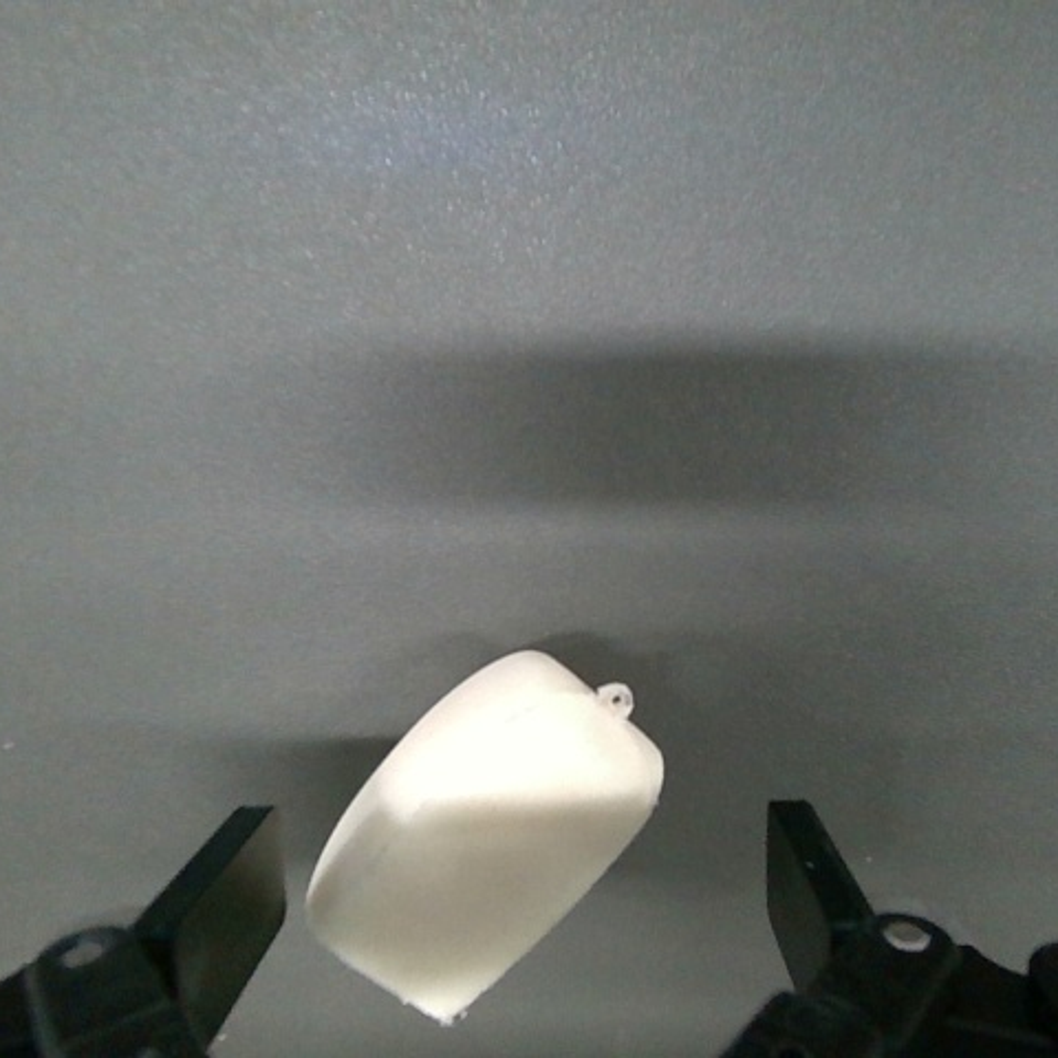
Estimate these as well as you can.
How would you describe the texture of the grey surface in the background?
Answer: The grey surface has a fine, speckled, grainy texture.
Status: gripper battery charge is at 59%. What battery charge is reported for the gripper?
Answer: 59%
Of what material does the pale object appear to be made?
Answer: Apparently plastic
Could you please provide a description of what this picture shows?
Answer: A smooth, off-white object with rounded edges and a small loop at one end rests on a grey surface between two dark gripper fingers.
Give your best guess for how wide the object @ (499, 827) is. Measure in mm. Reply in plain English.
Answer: Looks like 41 millimetres.
